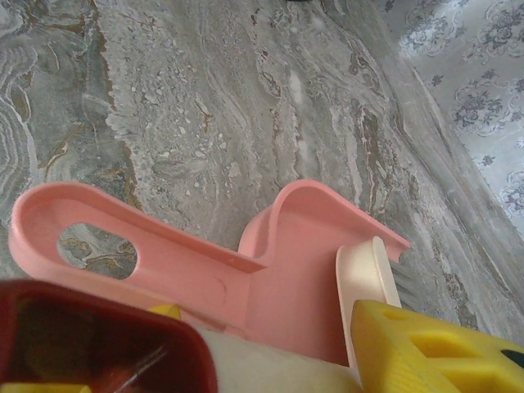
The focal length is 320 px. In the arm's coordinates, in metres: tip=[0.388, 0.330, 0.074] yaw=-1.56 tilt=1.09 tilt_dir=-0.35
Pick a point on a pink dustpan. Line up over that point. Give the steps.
Pink dustpan: pixel (270, 286)
Spot straight below the gripper: (227, 329)
Error right in the picture ≈ 0.032 m
Error up in the picture ≈ 0.024 m
Picture right, in the arm's axes = (cos(yaw), sin(yaw)) = (cos(-1.56), sin(-1.56)) = (0.011, -1.000)
Picture up, in the arm's axes = (-sin(yaw), cos(yaw)) = (1.000, 0.011)
Move = error right * picture right + error up * picture up = 0.032 * (0.011, -1.000) + 0.024 * (1.000, 0.011) = (0.024, -0.032) m
Target = tip + move = (0.388, 0.330) + (0.024, -0.032) = (0.412, 0.298) m
Distance to move = sqrt(0.024^2 + (-0.032)^2) = 0.040 m
Already lined up (within 0.02 m)? 0.040 >= 0.02, so no
